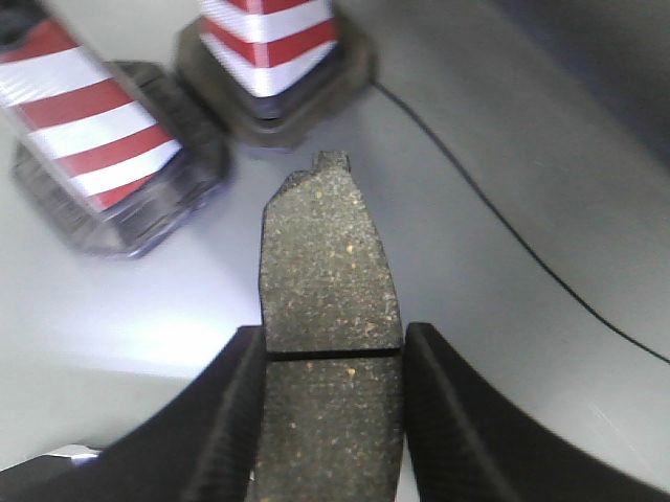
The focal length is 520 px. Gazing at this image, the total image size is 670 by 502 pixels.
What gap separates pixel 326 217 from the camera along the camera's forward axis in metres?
0.131

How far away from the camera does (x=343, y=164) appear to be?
0.513ft

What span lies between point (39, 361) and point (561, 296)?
1028mm

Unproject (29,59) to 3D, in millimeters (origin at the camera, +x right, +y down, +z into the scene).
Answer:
(-371, -214, 628)

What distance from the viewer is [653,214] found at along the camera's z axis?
43.26 inches

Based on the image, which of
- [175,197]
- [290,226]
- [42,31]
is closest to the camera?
[290,226]

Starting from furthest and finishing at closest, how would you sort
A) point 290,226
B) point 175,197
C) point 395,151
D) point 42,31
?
1. point 395,151
2. point 175,197
3. point 42,31
4. point 290,226

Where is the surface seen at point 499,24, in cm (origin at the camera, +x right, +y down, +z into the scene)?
(37.1, -48.4, 119.4)

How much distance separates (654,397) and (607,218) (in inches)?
14.43

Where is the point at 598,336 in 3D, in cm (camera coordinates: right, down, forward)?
(52.1, 20.1, 104.7)

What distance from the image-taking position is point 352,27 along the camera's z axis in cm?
112.4

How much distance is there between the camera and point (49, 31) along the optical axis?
0.617 meters

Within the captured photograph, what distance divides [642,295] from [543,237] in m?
0.224

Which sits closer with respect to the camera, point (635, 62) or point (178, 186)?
point (178, 186)

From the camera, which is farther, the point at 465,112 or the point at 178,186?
the point at 465,112

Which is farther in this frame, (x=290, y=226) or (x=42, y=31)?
(x=42, y=31)

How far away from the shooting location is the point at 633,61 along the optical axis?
1.140 meters

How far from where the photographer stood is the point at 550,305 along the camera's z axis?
1.057 metres

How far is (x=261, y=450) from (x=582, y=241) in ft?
3.626

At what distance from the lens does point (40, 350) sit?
3.249ft

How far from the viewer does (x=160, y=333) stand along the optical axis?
39.68 inches

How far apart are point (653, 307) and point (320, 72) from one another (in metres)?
0.828
